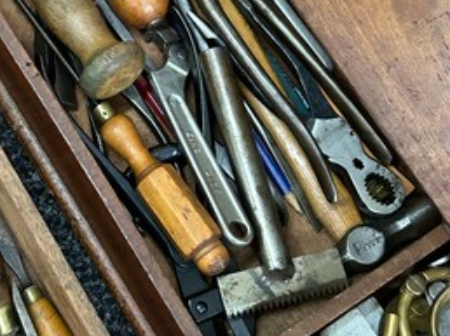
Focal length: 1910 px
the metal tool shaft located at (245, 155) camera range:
1.2 m
